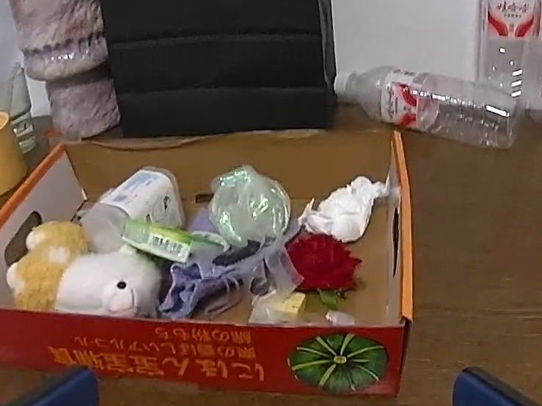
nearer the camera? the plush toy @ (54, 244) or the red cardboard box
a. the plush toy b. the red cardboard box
b
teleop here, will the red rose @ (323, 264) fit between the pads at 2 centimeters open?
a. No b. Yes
a
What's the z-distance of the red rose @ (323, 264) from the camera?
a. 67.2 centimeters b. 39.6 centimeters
b
